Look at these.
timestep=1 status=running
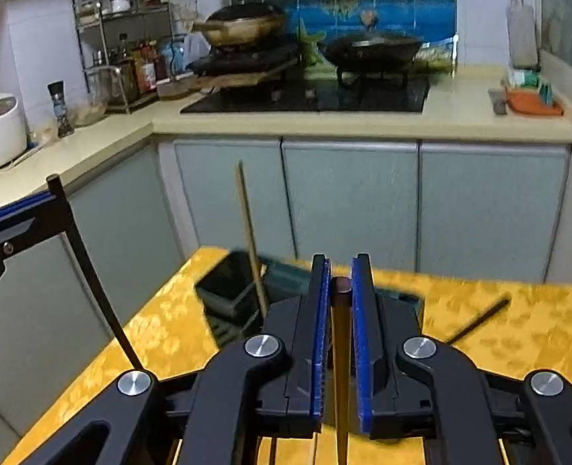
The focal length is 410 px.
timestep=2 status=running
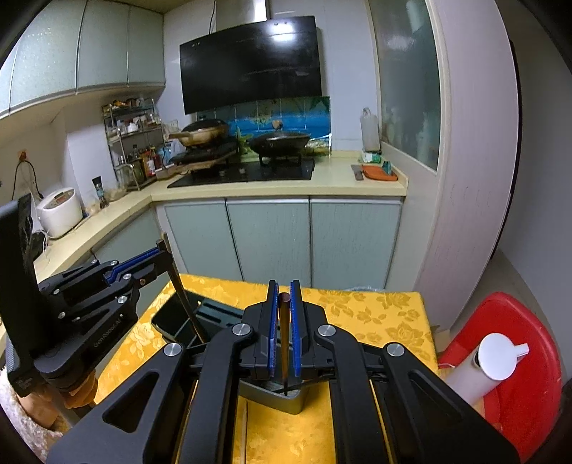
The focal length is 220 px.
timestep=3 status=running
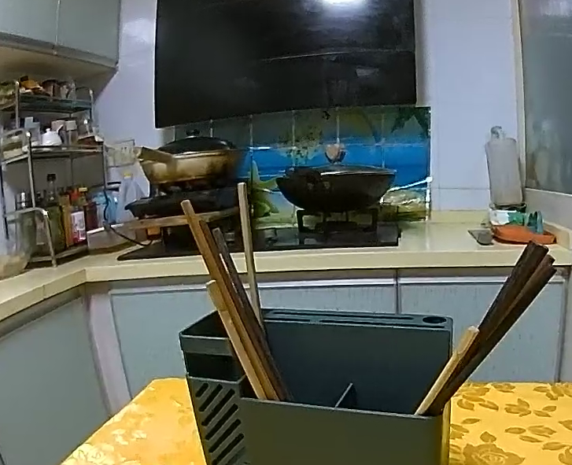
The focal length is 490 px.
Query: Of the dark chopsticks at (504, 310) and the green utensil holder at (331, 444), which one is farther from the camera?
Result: Of the green utensil holder at (331, 444) and the dark chopsticks at (504, 310), the one sitting further away is the green utensil holder.
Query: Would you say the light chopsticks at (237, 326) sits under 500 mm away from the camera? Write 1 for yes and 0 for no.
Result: 1
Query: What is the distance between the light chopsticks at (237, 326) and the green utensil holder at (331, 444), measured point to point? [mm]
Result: The light chopsticks at (237, 326) and the green utensil holder at (331, 444) are 113 mm apart.
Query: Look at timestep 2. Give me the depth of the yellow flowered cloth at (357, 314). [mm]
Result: The distance from the camera to the yellow flowered cloth at (357, 314) is 427 mm.
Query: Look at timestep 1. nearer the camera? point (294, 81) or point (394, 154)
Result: In the depth comparison of point (294, 81) and point (394, 154), the closer one is point (394, 154).
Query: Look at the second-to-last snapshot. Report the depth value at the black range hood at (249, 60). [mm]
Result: The black range hood at (249, 60) lies at roughly 931 mm from the camera.
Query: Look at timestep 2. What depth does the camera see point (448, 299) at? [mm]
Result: The distance from the camera to point (448, 299) comes out to 667 mm.
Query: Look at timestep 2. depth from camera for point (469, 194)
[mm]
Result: The camera sees point (469, 194) at a depth of 463 mm.
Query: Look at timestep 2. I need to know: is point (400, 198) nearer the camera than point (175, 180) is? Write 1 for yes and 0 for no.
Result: 1
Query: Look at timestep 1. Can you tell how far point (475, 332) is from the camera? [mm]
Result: In camera coordinates, point (475, 332) has a depth of 484 mm.
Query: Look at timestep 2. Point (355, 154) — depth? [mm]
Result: The depth of point (355, 154) is 1236 mm.
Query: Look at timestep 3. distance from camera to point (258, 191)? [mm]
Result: Along the camera's viewing axis, point (258, 191) is 1668 mm out.
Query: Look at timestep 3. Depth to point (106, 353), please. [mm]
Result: The distance from the camera to point (106, 353) comes out to 1241 mm.
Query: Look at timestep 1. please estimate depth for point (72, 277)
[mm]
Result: The distance from the camera to point (72, 277) comes out to 983 mm.
